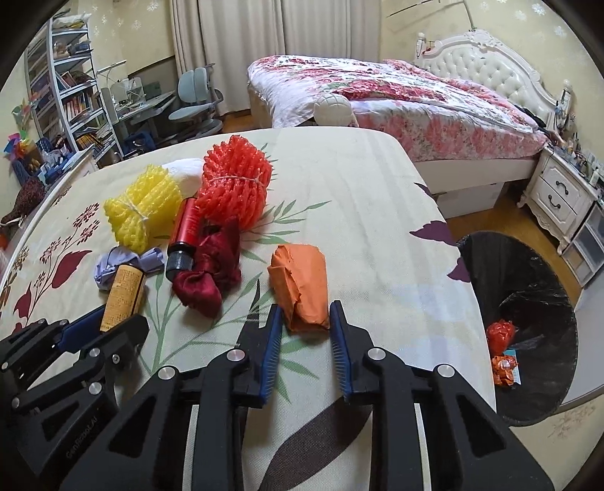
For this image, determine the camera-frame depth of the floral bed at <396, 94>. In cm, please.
Around 53.7 cm.
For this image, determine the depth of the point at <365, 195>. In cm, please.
Approximately 19.8 cm.
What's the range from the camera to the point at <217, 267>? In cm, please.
The depth is 13.3 cm.
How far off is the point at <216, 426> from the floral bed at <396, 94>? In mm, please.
Somewhere around 779 mm.
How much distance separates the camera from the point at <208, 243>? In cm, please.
Around 13.6 cm.
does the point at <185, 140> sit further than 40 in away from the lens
Yes.
